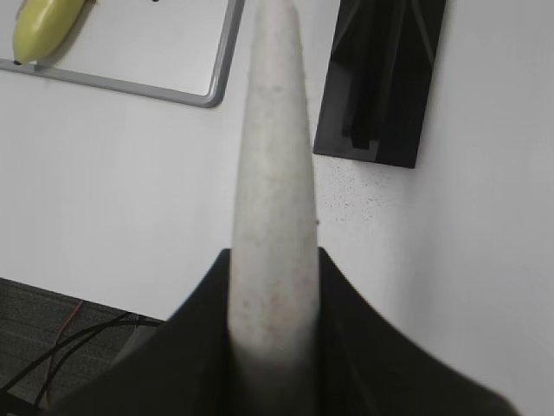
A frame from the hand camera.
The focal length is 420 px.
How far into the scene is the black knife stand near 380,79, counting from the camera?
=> The black knife stand near 380,79 sits 211 mm from the camera.
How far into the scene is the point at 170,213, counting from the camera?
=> The point at 170,213 sits 361 mm from the camera.
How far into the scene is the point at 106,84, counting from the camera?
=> The point at 106,84 sits 374 mm from the camera.
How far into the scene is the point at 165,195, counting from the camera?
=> The point at 165,195 sits 363 mm from the camera.
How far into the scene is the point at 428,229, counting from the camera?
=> The point at 428,229 sits 318 mm from the camera.
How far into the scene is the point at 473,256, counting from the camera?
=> The point at 473,256 sits 311 mm from the camera.
